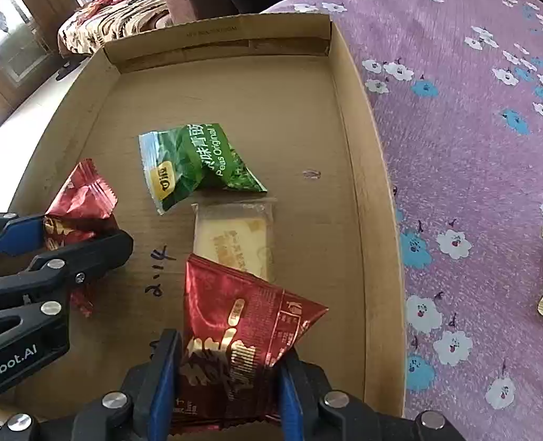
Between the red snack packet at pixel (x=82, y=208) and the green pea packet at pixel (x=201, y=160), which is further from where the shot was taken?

the green pea packet

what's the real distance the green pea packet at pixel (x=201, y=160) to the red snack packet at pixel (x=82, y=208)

0.061 m

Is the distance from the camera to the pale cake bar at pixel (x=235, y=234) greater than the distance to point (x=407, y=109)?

no

